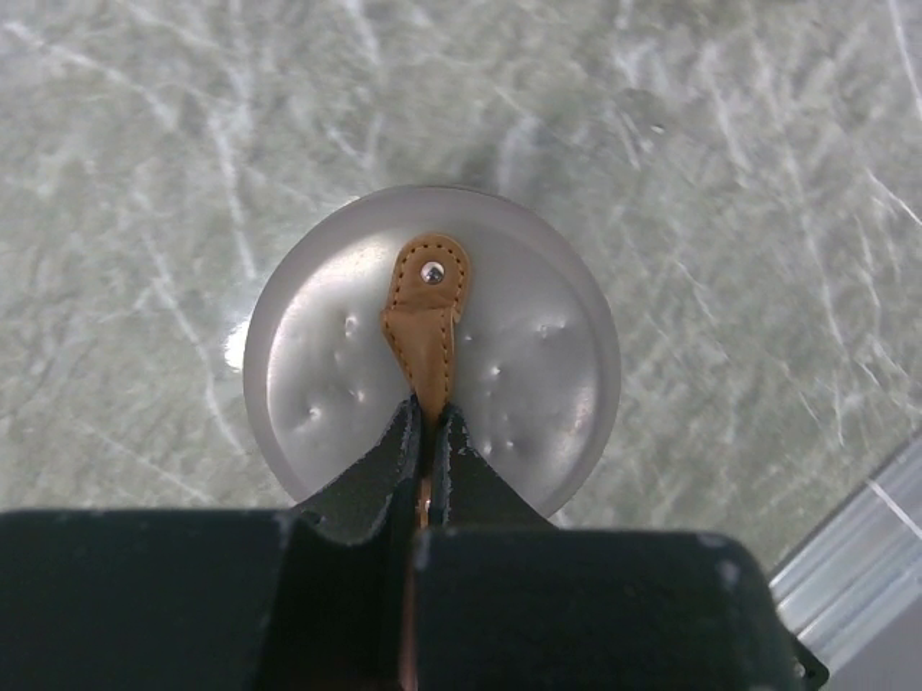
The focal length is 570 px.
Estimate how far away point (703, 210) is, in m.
0.312
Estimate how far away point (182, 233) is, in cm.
29.0
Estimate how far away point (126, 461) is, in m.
0.313
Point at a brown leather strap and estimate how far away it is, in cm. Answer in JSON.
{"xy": [421, 315], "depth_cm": 14.1}
